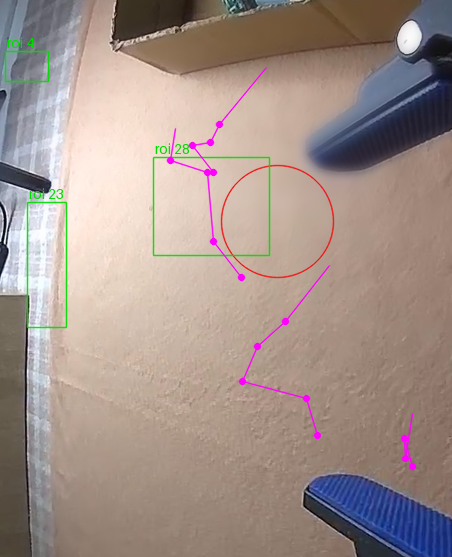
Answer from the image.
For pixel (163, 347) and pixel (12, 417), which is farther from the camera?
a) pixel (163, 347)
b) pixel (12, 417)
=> b
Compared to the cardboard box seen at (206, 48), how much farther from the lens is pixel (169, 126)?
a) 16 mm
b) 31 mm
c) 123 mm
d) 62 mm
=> d
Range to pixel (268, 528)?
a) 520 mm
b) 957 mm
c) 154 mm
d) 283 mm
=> d
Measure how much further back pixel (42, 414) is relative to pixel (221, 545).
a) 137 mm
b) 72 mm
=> a
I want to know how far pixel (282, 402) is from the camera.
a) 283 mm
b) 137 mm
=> a
